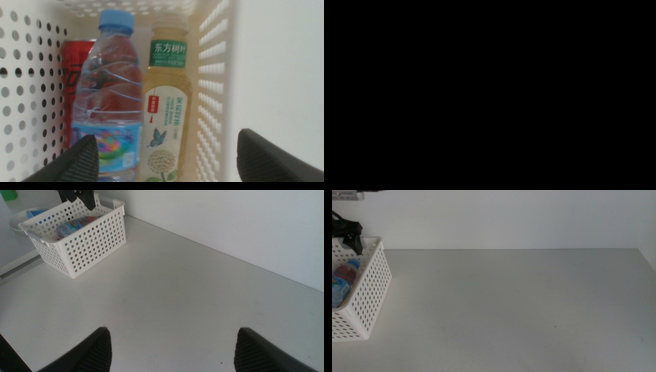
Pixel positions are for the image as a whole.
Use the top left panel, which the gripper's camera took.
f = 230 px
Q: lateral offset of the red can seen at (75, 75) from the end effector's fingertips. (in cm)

9.5 centimetres left

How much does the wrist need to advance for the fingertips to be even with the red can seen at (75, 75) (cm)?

13.1 centimetres

